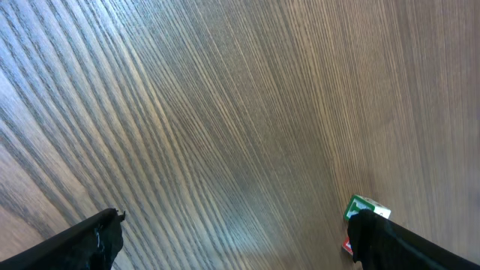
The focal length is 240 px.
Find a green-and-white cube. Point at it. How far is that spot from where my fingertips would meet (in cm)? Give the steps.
Where the fingertips would meet: at (238, 221), depth ~ 9.5 cm
Green-and-white cube: at (361, 202), depth ~ 26.6 cm
Ahead = object depth - fingertip depth = 26.6 - 9.5 = 17.1 cm
Right of the fingertips ~ 13.3 cm
Down from the fingertips ~ 4.0 cm
Total distance = sqrt(ahead**2 + right**2 + down**2) = sqrt(17.1**2 + 13.3**2 + 4.0**2) = 22.0 cm
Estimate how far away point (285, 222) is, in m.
0.24
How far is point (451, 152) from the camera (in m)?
0.35
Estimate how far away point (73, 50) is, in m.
0.14
